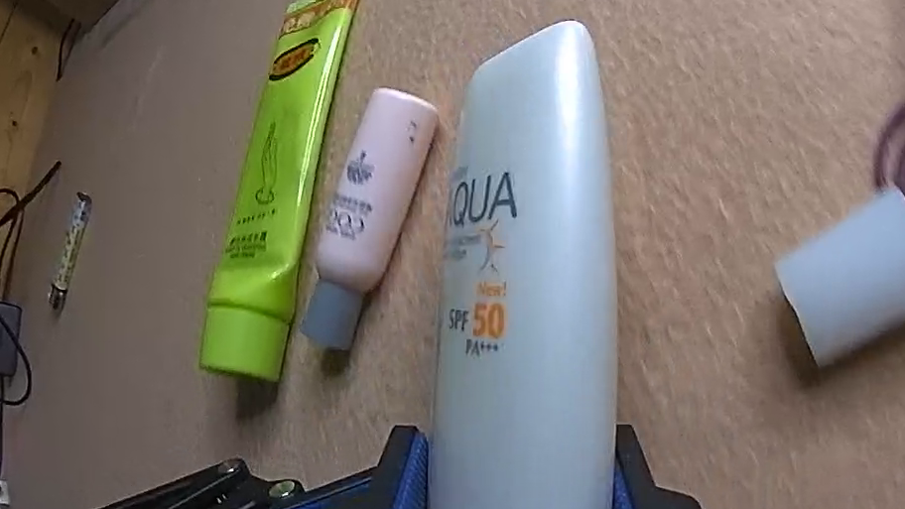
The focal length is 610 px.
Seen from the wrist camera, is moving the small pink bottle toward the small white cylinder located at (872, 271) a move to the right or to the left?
Right.
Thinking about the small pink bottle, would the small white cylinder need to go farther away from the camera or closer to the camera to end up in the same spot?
Farther.
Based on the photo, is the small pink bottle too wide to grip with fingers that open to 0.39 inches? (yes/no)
Yes.
